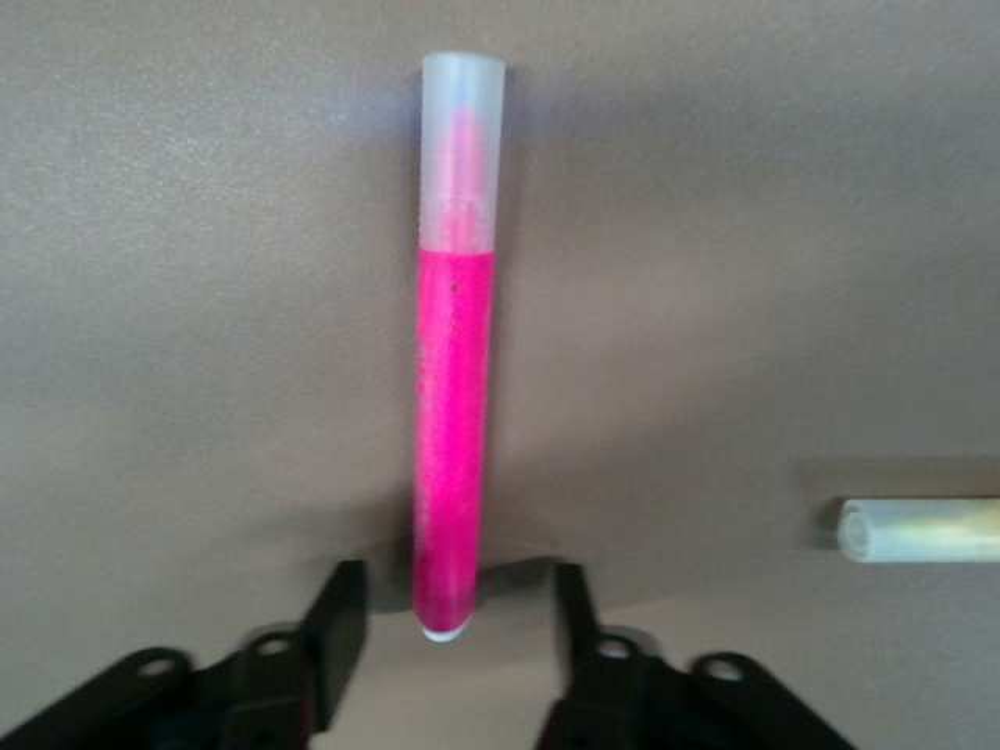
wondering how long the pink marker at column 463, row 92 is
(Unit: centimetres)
13.1 cm.
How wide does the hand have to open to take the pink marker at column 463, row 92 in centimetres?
1.5 cm.
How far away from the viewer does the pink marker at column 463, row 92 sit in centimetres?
10.9 cm.
